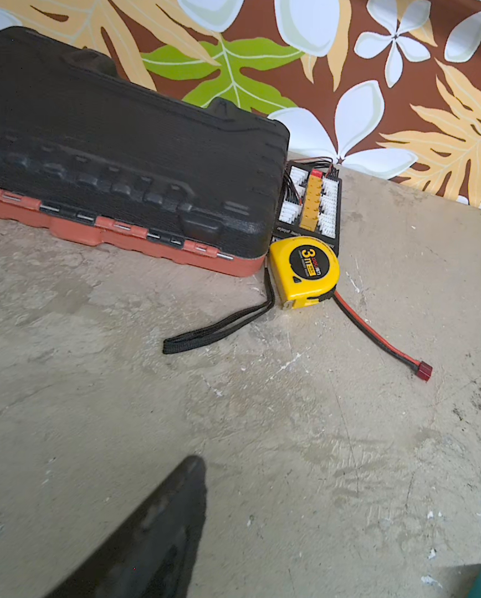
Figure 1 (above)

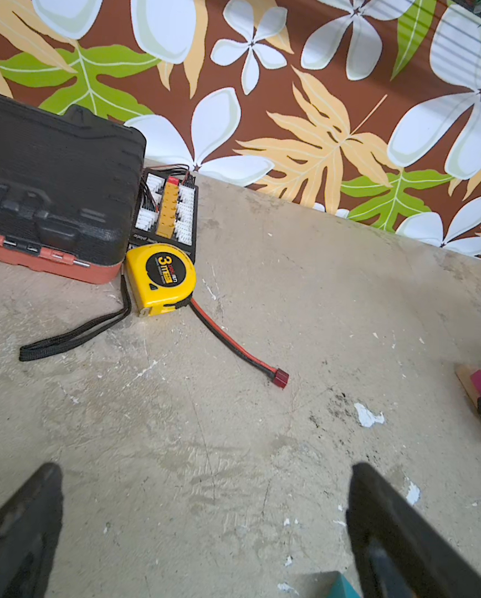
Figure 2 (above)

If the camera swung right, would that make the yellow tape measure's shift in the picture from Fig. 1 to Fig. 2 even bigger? yes
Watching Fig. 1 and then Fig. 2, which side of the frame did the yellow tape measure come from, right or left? right
